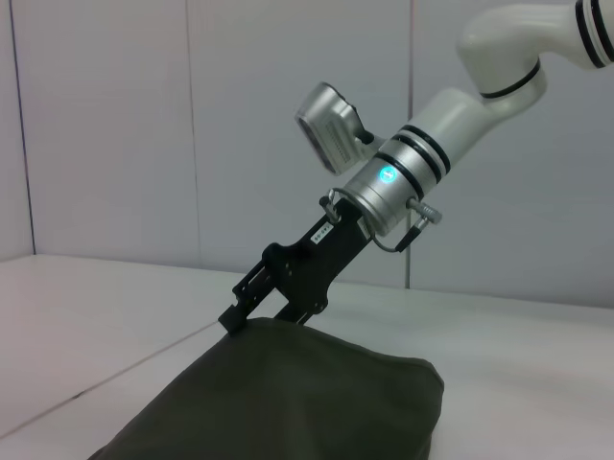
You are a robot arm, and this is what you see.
- depth reading for the point at (206, 48): 37.3 inches
- the point at (504, 403)/the point at (50, 127) closer to camera: the point at (504, 403)
- shallower of the point at (54, 76) and the point at (198, 328): the point at (198, 328)
- estimated depth of the point at (59, 142): 43.0 inches
- distance camera to the point at (213, 67): 37.4 inches
- real distance the point at (54, 76) to the point at (206, 48): 12.5 inches
